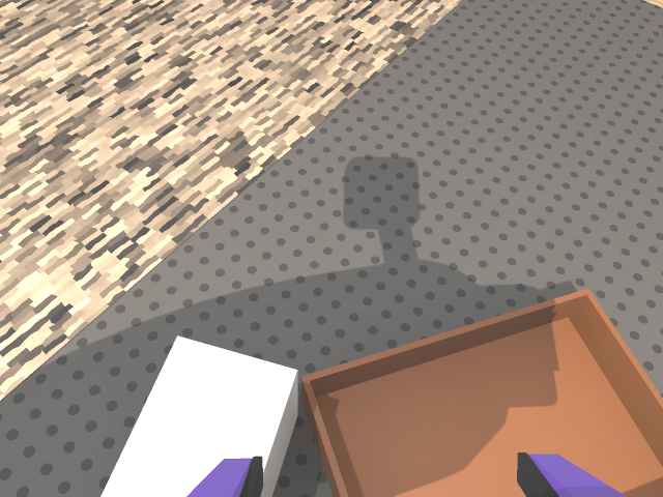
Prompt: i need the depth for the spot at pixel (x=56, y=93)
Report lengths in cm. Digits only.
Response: 164.1

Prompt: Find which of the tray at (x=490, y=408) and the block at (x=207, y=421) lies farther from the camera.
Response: tray

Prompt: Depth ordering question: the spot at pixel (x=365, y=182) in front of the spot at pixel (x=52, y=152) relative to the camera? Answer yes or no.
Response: Yes.

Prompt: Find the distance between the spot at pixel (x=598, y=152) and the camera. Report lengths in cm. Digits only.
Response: 36.7

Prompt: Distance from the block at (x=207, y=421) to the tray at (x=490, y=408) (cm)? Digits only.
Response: 13.3

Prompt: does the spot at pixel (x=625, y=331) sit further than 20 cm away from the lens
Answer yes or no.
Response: Yes.

